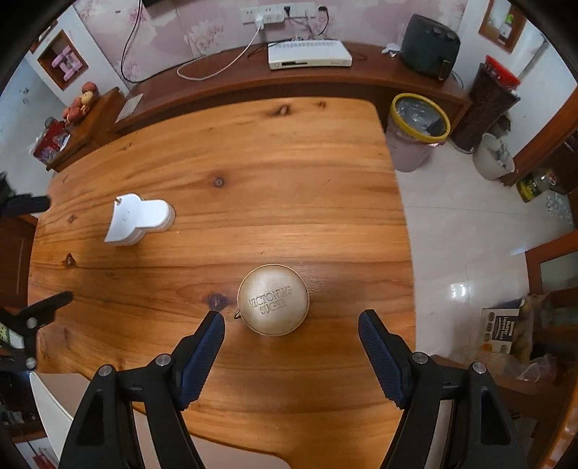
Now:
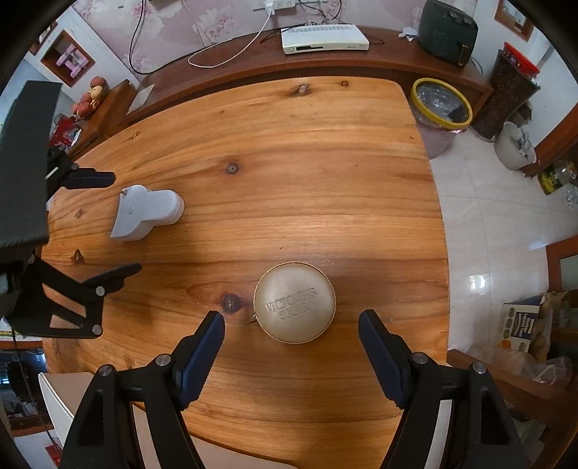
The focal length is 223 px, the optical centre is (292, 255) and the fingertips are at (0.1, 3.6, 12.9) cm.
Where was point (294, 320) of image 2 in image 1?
[273, 315]
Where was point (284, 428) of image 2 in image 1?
[267, 419]
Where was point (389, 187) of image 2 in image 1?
[358, 199]
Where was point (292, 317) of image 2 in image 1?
[271, 312]
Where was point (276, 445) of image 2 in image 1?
[261, 437]
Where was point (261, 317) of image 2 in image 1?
[244, 313]
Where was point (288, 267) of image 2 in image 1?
[267, 268]
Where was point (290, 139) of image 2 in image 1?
[272, 156]
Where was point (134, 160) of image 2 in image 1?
[128, 169]
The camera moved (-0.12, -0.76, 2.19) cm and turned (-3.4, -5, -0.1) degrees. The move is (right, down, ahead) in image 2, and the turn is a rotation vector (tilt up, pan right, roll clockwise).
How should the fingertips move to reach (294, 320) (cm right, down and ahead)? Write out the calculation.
In image 1: (273, 315)
Lens distortion: small
Corrected for the turn = (273, 315) rotated by (3.4, 5, 0.1) degrees = (293, 301)
Disparity in y = 301 - 320 = -19 px
Pixels from centre = 301 - 255 = 46 px
Depth = (focal length * move down - pixels from centre * move ahead) / disparity = (223 * (-0.76) - 46 * 2.19) / (-19) = (-169.48 - 100.74) / (-19) = -270.22 / (-19) = 14.2 cm
Right of the camera ~ 0.1 cm
Down from the camera ~ 4.3 cm
Offset = (right, down, depth) - fingertips = (0.1, 4.3, 14.2) - (0.1, 3.6, 12.9) = (0.0, 0.7, 1.3) cm
Between the fingers? maybe
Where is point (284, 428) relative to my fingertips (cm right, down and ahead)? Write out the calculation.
In image 1: (267, 419)
Lens distortion: too large to triangulate
Depth ~ 13.5 cm
Right of the camera ~ -0.6 cm
Down from the camera ~ 13.6 cm
Offset = (right, down, depth) - fingertips = (-0.6, 13.6, 13.5) - (0.1, 3.6, 12.9) = (-0.7, 10.0, 0.6) cm
Between the fingers? no
